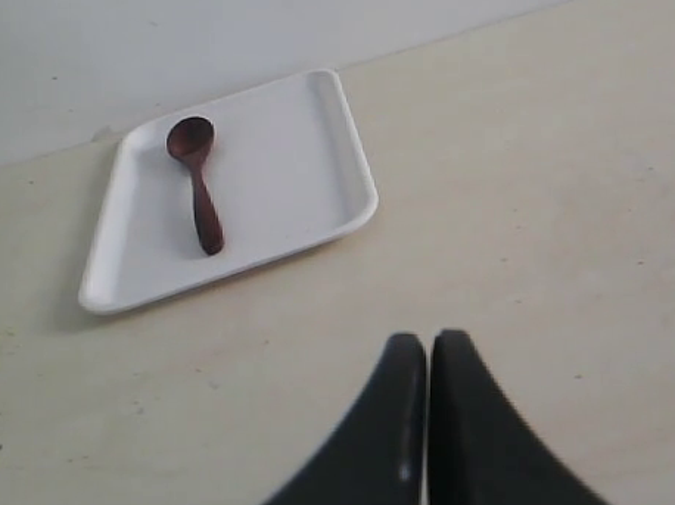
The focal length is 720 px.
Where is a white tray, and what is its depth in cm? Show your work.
Location: (289, 177)
Edges: (96, 229), (360, 141)
Size in the image = √((360 - 96)² + (229 - 141)²) = 278 px
True size ≈ 19.8 cm
Depth = focal length × true size / size in the image = 720 × 19.8 / 278 = 51.3 cm
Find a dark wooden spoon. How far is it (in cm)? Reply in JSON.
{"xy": [190, 139], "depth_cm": 59.6}
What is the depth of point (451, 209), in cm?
46.2
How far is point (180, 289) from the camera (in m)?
0.447
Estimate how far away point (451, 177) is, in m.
0.491
